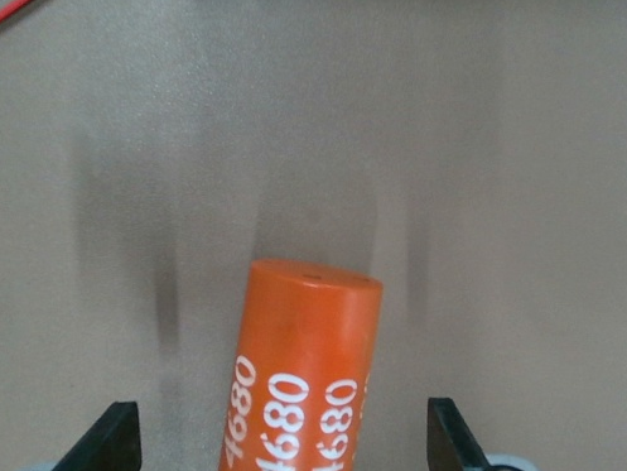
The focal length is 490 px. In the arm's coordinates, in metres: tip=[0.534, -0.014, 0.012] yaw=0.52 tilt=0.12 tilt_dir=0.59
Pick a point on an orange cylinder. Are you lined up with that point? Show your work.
Orange cylinder: at (303, 360)
Where the gripper would land: (286, 411)
Gap right in the image: about 0.005 m
Gap up in the image: about 0.023 m
Image right, in the arm's axes = (cos(yaw), sin(yaw)) = (cos(0.52), sin(0.52)) = (0.868, 0.497)
Image up, in the arm's axes = (-sin(yaw), cos(yaw)) = (-0.497, 0.868)
Move = gap right * image right + gap up * image up = 0.005 * (0.868, 0.497) + 0.023 * (-0.497, 0.868) = (-0.007, 0.022) m
Target = tip + move = (0.534, -0.014) + (-0.007, 0.022) = (0.527, 0.008) m
Length of the move = sqrt((-0.007)^2 + 0.022^2) = 0.023 m
Lined up (within 0.02 m)? 0.023 >= 0.02, so no
